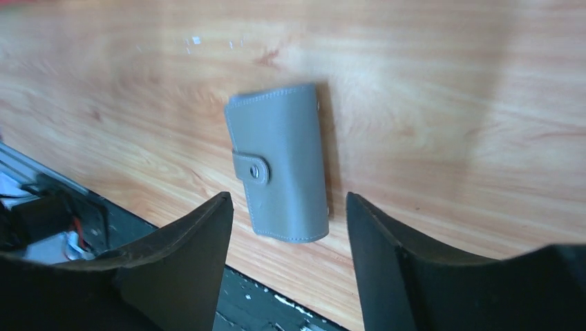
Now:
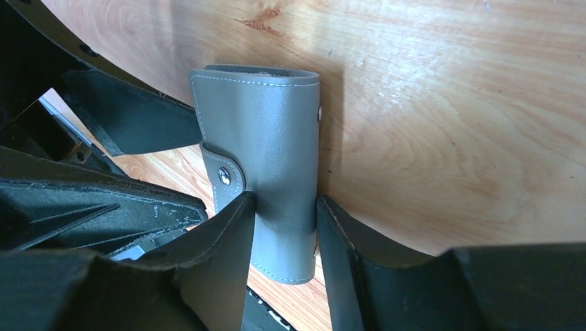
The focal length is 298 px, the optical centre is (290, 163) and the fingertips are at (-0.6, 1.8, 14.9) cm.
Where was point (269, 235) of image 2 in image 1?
[287, 202]
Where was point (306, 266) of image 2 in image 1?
[319, 225]
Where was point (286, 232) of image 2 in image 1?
[300, 194]
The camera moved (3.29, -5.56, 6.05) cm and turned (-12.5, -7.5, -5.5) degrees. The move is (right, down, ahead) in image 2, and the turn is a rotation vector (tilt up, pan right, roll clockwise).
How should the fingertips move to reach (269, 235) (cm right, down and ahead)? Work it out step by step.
In image 1: (287, 202)
Lens distortion: small
Corrected for the turn = (287, 202) rotated by (12.5, 7.5, 5.5) degrees = (326, 138)
Disparity in y = 138 - 235 = -97 px
Pixels from centre = 138 - 163 = -25 px
Depth = (focal length * move down - pixels from centre * move ahead) / disparity = (298 * (-5.56) - (-25) * 6.05) / (-97) = (-1656.88 - (-151.25)) / (-97) = -1505.63 / (-97) = 15.5 cm
Right of the camera = (x - centre x) * depth / focal length = (269 - 290) * 15.5 / 298 = -1.1 cm
Down from the camera = (y - centre y) * depth / focal length = (235 - 163) * 15.5 / 298 = 3.7 cm
From the fingertips = (right, down, depth) - fingertips = (-1.1, 3.7, 15.5) - (-0.6, 1.8, 14.9) = (-0.5, 1.9, 0.6) cm
If I closed now, would that point be between the fingertips? maybe
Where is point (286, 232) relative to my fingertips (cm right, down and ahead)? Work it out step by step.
In image 1: (300, 194)
Lens distortion: small
Corrected for the turn = (300, 194) rotated by (12.5, 7.5, 5.5) degrees = (340, 131)
Disparity in y = 131 - 232 = -101 px
Pixels from centre = 131 - 163 = -32 px
Depth = (focal length * move down - pixels from centre * move ahead) / disparity = (298 * (-5.56) - (-32) * 6.05) / (-101) = (-1656.88 - (-193.6)) / (-101) = -1463.28 / (-101) = 14.5 cm
Right of the camera = (x - centre x) * depth / focal length = (286 - 290) * 14.5 / 298 = -0.2 cm
Down from the camera = (y - centre y) * depth / focal length = (232 - 163) * 14.5 / 298 = 3.4 cm
From the fingertips = (right, down, depth) - fingertips = (-0.2, 3.4, 14.5) - (-0.6, 1.8, 14.9) = (0.4, 1.6, -0.4) cm
If I closed now, would that point be between the fingertips? yes
